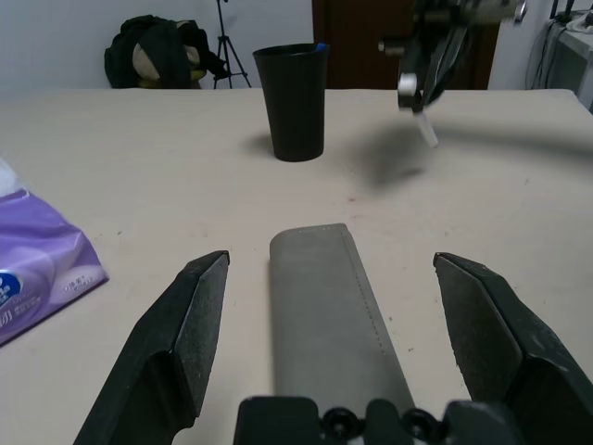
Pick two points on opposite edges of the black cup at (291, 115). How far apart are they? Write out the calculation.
True size ≈ 13.1 cm
Opposite edges: (291, 45), (291, 160)
Apparent size = 160 - 45 = 115 px
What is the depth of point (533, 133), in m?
0.428
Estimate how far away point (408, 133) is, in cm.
46.6
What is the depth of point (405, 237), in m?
0.278
